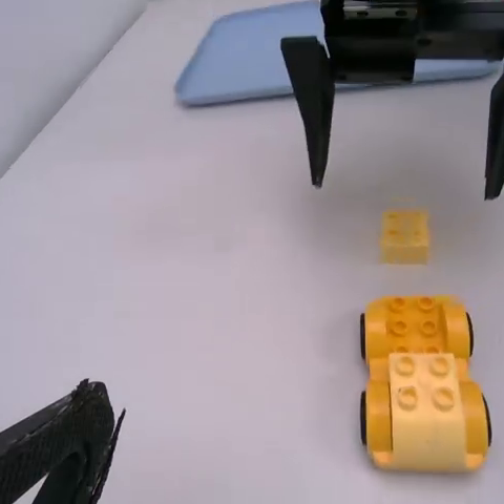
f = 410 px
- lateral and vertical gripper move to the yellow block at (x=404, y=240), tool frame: 0.066 metres right, then 0.042 metres down.
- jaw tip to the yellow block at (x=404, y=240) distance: 0.202 metres.
